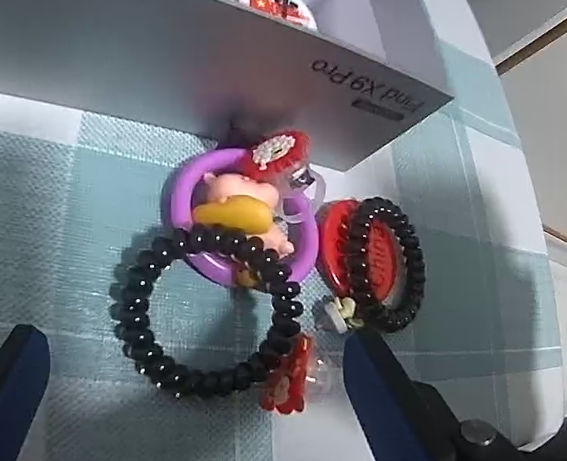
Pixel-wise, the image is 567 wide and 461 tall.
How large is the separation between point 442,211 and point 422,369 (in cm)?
8.2

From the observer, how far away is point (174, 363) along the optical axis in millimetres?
132

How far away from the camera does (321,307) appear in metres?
0.176

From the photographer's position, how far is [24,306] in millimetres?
118

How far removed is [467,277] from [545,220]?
849mm

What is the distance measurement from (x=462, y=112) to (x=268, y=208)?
0.638ft

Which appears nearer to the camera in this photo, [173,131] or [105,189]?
[105,189]

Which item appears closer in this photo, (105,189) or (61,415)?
(61,415)

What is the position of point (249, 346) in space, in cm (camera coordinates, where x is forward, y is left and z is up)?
(15.4, 1.0, -3.8)

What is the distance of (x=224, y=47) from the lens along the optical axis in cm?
12.7

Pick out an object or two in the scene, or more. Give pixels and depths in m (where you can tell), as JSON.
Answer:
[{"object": "black beaded bracelet", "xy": [207, 301]}, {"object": "open grey cardboard box", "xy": [116, 24], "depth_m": 0.113}, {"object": "pink charm", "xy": [234, 222], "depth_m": 0.144}]

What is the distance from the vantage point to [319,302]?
0.176 m

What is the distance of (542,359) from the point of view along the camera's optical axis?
25.4 cm

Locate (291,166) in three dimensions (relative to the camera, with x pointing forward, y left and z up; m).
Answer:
(0.149, -0.003, 0.020)

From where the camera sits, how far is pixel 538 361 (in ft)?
0.827

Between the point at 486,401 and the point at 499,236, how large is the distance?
0.095 m

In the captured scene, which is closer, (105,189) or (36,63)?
(36,63)

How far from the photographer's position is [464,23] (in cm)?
34.3
